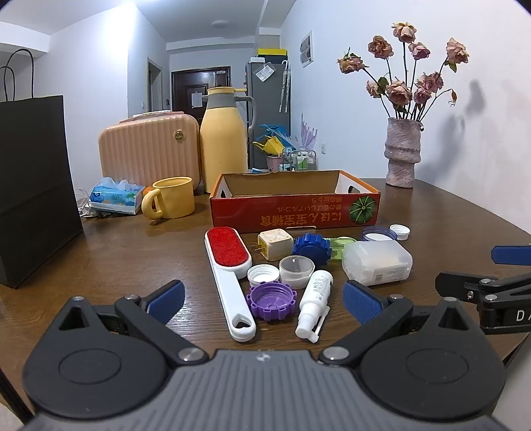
Input: If the gripper always grabs whichever remaining object is closest to the camera, would it grab the white cap @ (263, 274) later than the jug @ (224, 146)?
Output: no
Input: Which of the jug @ (224, 146) or the purple cap @ (271, 300) has the larger y coordinate if y increases upward in the image?
Output: the jug
Input: To crop away whatever lies beyond the spray bottle @ (315, 300), on the side opposite the jug @ (224, 146), which edge of the image would you trim, right or left?
Output: right
Input: Would a sleeve tailored to the mug @ (173, 197) be too loose on the purple cap @ (271, 300)?
Output: yes
